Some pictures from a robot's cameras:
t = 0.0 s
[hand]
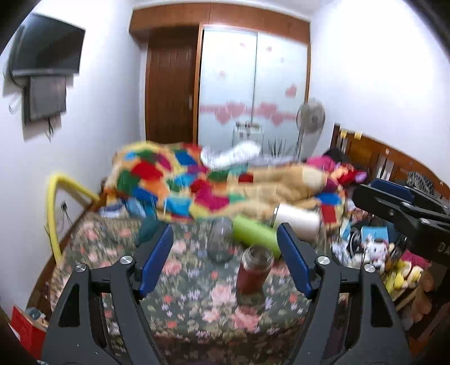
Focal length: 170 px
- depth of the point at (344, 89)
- 132.1 centimeters.
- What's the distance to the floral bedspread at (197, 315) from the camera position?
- 26.9 centimeters.
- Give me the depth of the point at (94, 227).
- 50.1 centimeters.
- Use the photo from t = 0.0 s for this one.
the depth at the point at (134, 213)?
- 66.6 centimeters.
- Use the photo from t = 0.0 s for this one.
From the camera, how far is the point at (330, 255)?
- 52.8 centimeters.
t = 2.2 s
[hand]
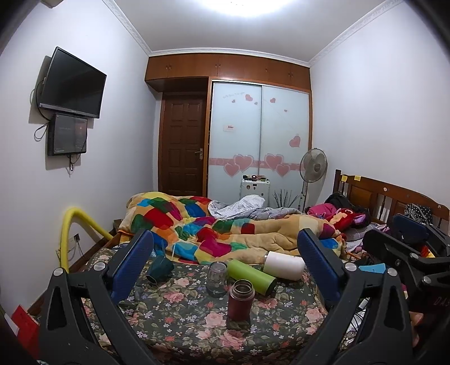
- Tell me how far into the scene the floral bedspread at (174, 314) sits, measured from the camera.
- 34.7 centimeters.
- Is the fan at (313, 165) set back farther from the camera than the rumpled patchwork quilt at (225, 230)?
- Yep.
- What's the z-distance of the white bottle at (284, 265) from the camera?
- 47.9 centimeters.
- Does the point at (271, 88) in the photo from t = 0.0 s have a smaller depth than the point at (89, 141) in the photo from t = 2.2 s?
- Nope.
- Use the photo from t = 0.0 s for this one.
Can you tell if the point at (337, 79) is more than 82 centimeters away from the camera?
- Yep.
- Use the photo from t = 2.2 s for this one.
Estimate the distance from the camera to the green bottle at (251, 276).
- 45.5 centimeters.
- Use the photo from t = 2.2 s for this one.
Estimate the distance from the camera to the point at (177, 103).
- 282.7 centimeters.
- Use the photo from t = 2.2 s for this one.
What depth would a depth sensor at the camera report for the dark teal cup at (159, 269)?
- 46.0 centimeters.
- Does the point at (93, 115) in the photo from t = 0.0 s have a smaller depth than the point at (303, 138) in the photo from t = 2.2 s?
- Yep.
